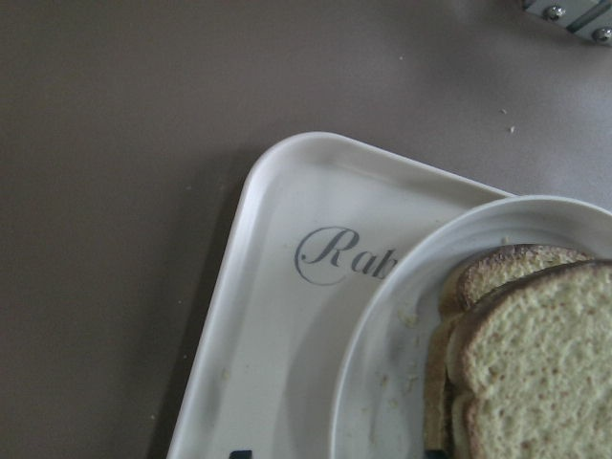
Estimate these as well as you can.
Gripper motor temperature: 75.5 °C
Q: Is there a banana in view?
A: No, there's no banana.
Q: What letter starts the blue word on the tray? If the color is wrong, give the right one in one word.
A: Gray
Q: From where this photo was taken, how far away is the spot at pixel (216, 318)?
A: About 7.0 inches
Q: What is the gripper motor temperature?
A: The gripper motor temperature is 75.5 °C.
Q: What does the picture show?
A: Slices of bread sit in a round white dish on a pale tray with cursive lettering, on a brownish-gray surface.
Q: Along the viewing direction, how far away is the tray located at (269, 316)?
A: About 7.3 inches
